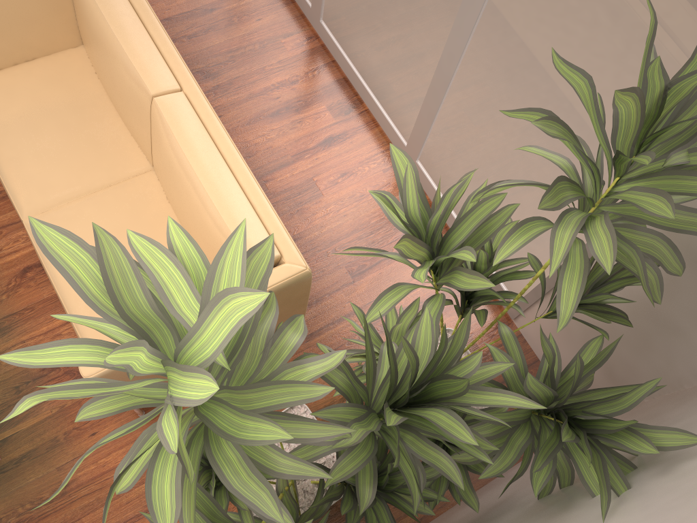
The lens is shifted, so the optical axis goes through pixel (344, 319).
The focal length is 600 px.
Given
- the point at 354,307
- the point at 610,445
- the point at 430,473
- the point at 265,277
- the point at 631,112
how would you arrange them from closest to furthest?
the point at 265,277 < the point at 631,112 < the point at 610,445 < the point at 430,473 < the point at 354,307

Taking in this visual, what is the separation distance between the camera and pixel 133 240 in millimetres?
1099

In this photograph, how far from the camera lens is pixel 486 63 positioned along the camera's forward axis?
237 centimetres

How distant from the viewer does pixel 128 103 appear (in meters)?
2.49

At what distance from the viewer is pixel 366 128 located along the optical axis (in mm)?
3368

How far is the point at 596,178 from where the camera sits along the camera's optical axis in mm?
1465

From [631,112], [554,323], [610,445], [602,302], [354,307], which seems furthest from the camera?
[554,323]

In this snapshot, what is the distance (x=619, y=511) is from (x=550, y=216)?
4.61 feet

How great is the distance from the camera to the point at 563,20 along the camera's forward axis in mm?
1953

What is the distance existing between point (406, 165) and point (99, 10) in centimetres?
158

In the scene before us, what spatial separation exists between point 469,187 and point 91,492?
86.6 inches

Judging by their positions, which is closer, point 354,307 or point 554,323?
point 354,307

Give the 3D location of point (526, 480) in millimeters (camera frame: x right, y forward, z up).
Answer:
(715, 2356, -629)

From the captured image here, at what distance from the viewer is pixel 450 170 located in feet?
9.68

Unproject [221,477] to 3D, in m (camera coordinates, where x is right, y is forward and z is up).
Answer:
(-0.22, 1.06, -0.28)

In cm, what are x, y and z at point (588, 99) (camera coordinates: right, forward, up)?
(57, 139, 51)

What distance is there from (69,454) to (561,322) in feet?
7.08

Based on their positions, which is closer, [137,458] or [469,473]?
[137,458]

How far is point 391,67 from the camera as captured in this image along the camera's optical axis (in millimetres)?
2992

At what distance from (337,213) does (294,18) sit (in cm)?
130

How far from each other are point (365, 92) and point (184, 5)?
1.19 meters

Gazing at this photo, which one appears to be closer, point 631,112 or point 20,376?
point 631,112

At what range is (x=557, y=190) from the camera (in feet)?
4.38
